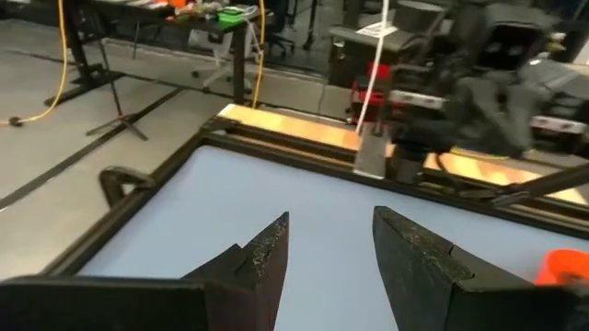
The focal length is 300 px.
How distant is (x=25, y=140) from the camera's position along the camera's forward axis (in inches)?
73.64

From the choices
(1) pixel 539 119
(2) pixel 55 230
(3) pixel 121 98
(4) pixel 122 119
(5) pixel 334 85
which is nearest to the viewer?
(1) pixel 539 119

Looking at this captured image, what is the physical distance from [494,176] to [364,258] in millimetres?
353

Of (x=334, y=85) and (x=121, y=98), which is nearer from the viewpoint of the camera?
(x=121, y=98)

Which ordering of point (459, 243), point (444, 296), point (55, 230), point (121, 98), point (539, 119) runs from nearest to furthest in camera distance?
point (444, 296)
point (539, 119)
point (459, 243)
point (55, 230)
point (121, 98)

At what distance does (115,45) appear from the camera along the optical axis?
11.069 feet

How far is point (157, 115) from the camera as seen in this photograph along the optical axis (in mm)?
2286

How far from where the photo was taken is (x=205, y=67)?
3129 millimetres

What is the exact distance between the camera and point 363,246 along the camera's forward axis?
0.399m

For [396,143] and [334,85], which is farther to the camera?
[334,85]

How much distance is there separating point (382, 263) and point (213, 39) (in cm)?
275.0

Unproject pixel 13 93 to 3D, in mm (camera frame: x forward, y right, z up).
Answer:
(2300, -2211, 589)

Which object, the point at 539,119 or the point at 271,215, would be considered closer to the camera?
the point at 539,119

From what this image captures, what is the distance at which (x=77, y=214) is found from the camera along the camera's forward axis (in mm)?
1469

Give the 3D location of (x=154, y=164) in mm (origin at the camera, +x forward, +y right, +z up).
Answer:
(1833, -883, 29)

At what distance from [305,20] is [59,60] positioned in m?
2.688

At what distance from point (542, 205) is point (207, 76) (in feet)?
9.621

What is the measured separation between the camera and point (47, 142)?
186.8 cm

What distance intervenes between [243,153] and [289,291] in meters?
0.276

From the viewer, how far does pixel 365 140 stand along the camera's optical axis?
1.919 feet

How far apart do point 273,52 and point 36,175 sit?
8.514 feet

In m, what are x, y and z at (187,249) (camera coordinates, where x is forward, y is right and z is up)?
(0.367, -0.136, -0.100)

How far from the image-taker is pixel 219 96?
2646 millimetres
